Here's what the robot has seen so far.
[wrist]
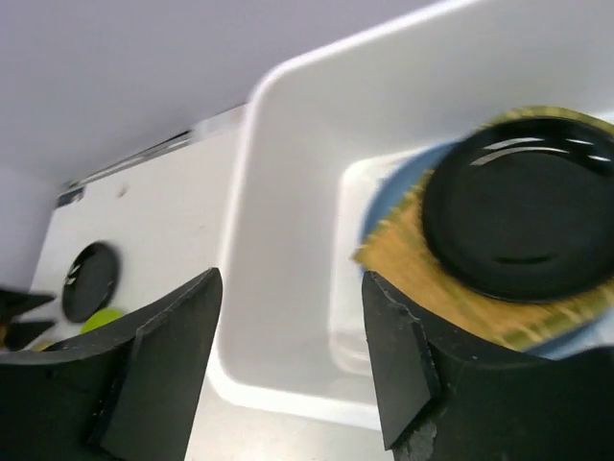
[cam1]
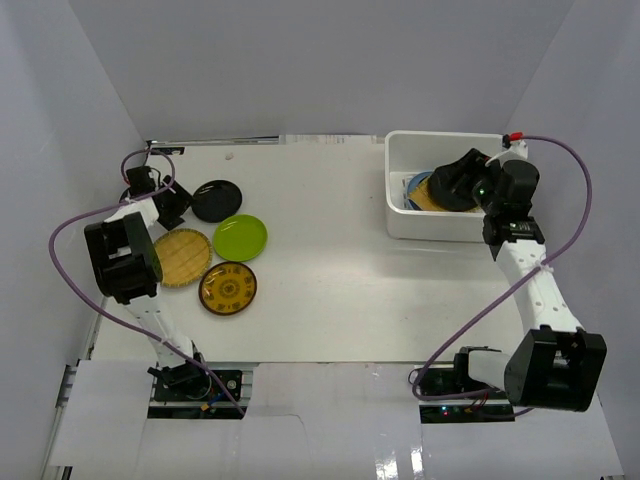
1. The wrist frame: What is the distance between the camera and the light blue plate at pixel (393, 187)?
about 355 millimeters
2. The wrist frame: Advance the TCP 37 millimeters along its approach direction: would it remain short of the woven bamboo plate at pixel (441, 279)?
yes
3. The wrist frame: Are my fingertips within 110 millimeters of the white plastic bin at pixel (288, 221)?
no
